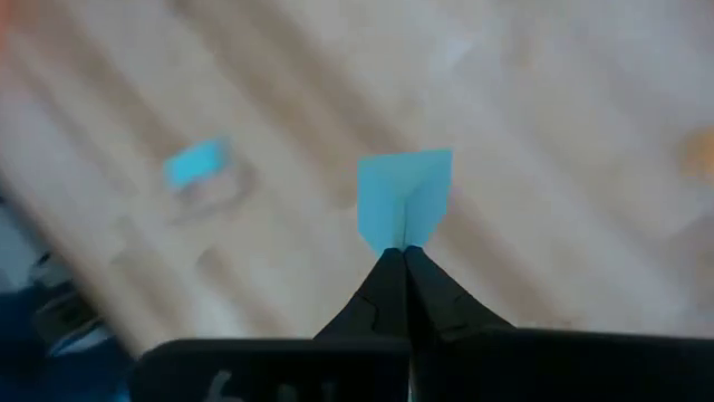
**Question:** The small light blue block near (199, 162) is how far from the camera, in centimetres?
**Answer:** ~36.0 centimetres.

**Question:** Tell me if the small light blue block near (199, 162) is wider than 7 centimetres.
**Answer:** Nope.

